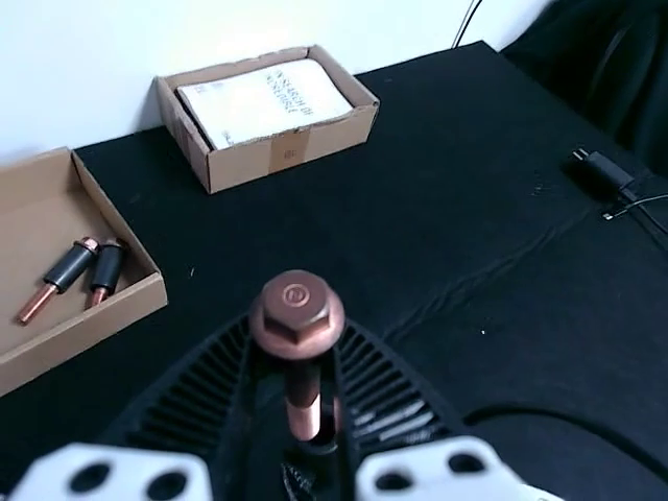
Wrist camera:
<question>Checking: how far is the cardboard box at (x=85, y=324) from my camera right now in inches?</question>
<answer>11.6 inches</answer>
<question>Judge whether the spot at (x=518, y=94) lies more than 10 inches away from the camera. True or false?</question>
<answer>True</answer>
<question>the depth at the spot at (x=197, y=425) in inches?</question>
<answer>3.3 inches</answer>
<question>How much is the distance from the spot at (x=518, y=94) to the cardboard box at (x=85, y=324) in inches?</question>
<answer>20.0 inches</answer>
<question>From the camera's point of view, is the spot at (x=382, y=484) or the spot at (x=183, y=32) farther away?</question>
<answer>The spot at (x=183, y=32)</answer>
<question>Depth check: which is nearer the camera, the spot at (x=339, y=346) or the spot at (x=558, y=386)?</question>
<answer>The spot at (x=339, y=346)</answer>
